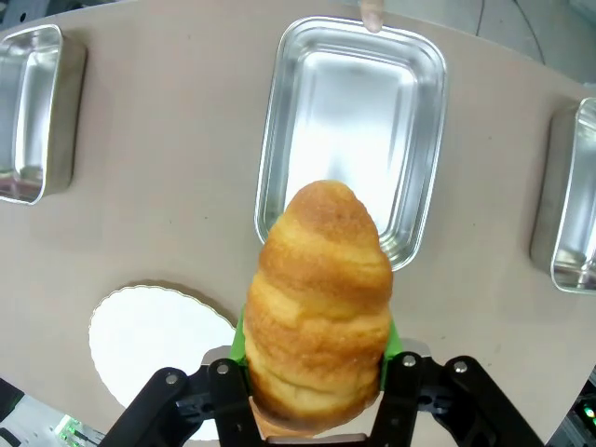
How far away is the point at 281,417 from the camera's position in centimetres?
10.1

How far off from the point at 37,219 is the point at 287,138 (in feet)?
1.05

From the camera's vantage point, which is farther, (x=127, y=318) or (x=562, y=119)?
(x=127, y=318)

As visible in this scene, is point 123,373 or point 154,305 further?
point 123,373

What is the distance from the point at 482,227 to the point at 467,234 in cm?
1.8

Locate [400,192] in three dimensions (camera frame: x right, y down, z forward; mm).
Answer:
(89, -33, 280)

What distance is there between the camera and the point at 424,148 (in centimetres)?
24.9

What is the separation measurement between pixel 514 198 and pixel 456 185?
67mm

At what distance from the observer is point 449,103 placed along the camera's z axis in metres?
0.27

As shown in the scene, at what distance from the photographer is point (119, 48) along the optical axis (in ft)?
0.90

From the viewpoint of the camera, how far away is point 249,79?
276 millimetres

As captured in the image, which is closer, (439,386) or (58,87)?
(439,386)

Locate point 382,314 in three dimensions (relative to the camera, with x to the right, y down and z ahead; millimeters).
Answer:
(28, 28, 106)

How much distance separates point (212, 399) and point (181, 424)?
19 millimetres

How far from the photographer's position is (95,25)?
26.7 centimetres

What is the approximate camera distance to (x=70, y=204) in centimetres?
31.5

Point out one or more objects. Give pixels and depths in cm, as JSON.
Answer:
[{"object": "bread", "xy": [319, 307], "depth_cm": 9.9}, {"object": "container", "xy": [349, 140], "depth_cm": 28.2}, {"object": "person", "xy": [372, 13], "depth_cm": 19.7}]

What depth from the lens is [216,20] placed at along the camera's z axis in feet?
0.86
